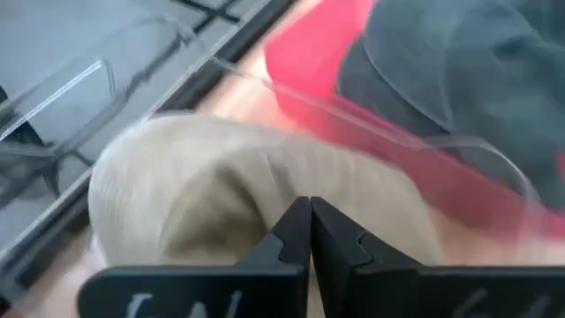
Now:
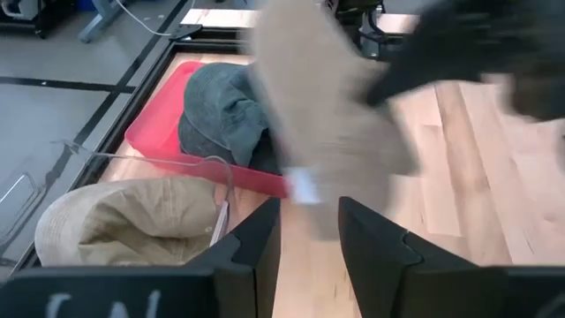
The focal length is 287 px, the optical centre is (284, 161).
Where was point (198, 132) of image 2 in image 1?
[381, 78]
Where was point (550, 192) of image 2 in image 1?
out of view
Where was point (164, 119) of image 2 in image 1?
[318, 43]
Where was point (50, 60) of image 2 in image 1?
out of view
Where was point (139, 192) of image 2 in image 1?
[298, 166]
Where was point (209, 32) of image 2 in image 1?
out of view
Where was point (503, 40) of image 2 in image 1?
moved
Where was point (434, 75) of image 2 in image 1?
moved
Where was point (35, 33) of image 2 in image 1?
out of view
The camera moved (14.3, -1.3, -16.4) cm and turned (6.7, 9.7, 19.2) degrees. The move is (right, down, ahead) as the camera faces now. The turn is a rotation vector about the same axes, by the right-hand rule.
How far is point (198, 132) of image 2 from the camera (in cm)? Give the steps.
Same point in image 1: (381, 78)
Lens distortion: small
With the camera's turn undone = (381, 78) rotated by (-6.7, -9.7, -19.2) degrees = (303, 97)
Parallax in x = 303 - 198 = 105 px
Pixels from centre = 303 - 284 = 19 px
Depth = (focal length * move right - pixels from centre * move ahead) / parallax = (287 * 14.3 - 19 * (-16.4)) / 105 = (4104.1 - (-311.6)) / 105 = 4415.7 / 105 = 42.1 cm
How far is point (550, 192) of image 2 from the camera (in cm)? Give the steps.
Same point in image 1: out of view, so can't triangulate
Depth by eye: about 39.2 cm
